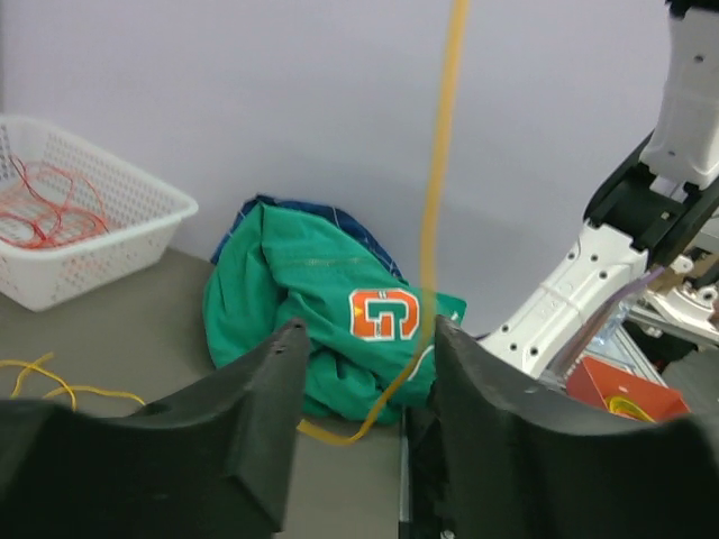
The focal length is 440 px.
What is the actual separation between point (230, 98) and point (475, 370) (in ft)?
2.116

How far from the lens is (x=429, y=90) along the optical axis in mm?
604

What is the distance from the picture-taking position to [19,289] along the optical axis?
0.467 m

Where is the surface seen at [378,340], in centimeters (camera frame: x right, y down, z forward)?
(1.5, 8.1, 50.4)

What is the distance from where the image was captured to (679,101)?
0.354 m

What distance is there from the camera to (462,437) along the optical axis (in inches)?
3.85

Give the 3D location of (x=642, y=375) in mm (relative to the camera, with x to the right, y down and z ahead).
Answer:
(559, 213, 877)

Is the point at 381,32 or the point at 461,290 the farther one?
the point at 461,290

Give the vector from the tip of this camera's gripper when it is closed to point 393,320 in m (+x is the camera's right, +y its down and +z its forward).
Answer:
(0.033, 0.040, 0.370)

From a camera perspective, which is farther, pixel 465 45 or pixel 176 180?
pixel 176 180

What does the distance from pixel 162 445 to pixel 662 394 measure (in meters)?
0.893

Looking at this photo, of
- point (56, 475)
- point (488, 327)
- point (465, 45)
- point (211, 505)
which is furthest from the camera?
point (488, 327)

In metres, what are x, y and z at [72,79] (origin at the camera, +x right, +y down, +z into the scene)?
(-0.437, -0.285, 0.647)

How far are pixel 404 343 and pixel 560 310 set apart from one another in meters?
0.178

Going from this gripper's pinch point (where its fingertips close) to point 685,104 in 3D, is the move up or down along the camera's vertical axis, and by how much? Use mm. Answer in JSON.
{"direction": "up", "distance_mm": 153}

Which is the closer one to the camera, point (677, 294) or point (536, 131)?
point (536, 131)

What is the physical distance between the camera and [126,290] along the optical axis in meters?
0.576

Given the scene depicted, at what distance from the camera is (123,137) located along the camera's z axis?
679mm

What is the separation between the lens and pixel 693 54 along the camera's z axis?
0.316m

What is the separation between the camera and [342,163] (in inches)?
26.10

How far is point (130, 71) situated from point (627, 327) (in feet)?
4.305

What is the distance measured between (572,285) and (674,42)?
21.6cm

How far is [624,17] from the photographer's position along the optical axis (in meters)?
0.547

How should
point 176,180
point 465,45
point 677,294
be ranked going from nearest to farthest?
point 465,45 → point 176,180 → point 677,294

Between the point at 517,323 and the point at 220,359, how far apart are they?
0.324 meters

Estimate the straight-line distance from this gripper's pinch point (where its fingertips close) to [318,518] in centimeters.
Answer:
34.2

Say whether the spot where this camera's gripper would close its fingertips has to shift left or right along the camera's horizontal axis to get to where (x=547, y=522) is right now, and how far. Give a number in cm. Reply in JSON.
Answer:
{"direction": "right", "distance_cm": 2.4}
